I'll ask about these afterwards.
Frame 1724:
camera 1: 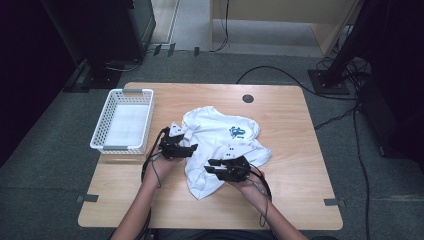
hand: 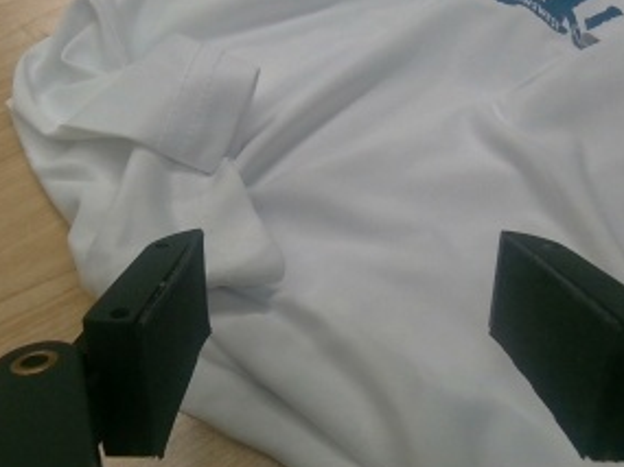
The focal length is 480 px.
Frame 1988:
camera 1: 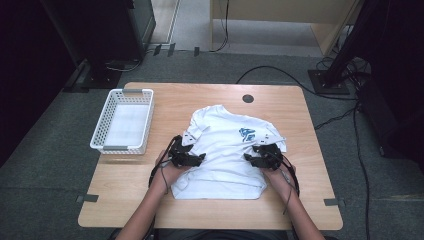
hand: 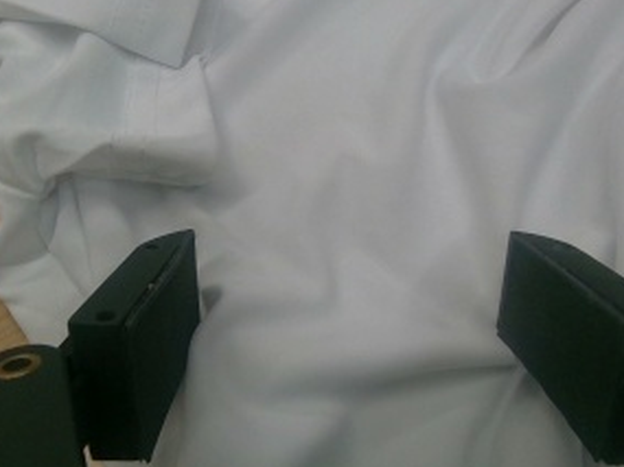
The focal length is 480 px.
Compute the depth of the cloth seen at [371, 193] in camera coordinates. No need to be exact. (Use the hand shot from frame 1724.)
16 centimeters, roughly.
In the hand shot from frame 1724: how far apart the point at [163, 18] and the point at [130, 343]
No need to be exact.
Just about 18 centimeters.
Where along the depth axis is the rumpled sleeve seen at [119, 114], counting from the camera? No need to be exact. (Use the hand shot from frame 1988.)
12 centimeters.
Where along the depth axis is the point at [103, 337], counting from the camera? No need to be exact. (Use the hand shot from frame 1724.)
Roughly 7 centimeters.
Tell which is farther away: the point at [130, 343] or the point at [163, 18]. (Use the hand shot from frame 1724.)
The point at [163, 18].
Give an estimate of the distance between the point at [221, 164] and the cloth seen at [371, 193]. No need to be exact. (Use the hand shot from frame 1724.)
It comes to 5 centimeters.
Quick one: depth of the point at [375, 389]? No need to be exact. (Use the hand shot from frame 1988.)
About 9 centimeters from the camera.
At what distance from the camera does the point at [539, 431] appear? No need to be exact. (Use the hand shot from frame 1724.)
Approximately 12 centimeters.
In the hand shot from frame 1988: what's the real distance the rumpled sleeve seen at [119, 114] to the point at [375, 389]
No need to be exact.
They're about 9 centimeters apart.
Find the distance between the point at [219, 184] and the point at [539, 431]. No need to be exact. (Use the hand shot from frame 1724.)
It comes to 11 centimeters.
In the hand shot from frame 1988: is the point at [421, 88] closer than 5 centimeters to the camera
no
